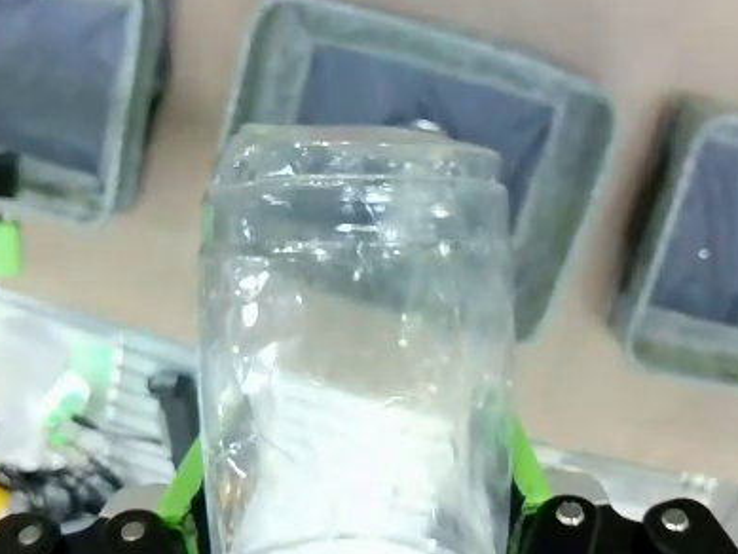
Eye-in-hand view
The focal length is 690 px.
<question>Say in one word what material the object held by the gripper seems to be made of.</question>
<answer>Plastic</answer>
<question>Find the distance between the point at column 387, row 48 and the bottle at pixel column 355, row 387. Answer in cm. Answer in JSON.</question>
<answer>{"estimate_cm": 48.5}</answer>
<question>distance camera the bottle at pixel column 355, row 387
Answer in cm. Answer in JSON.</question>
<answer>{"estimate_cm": 11.3}</answer>
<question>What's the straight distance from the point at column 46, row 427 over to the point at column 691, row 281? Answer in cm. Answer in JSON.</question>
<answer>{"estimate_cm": 75.1}</answer>
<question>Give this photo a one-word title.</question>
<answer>Grasp</answer>
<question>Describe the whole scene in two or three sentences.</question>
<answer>A gripper with bright green fingers and black joints holds a clear, shiny plastic container close to the camera. Behind it, grey bins with dark interiors sit on a tan surface. At the lower left is a pale ribbed area with a jumble of dark and green items.</answer>
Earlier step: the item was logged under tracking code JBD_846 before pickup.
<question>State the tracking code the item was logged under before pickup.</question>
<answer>The item was logged under tracking code JBD_846.</answer>
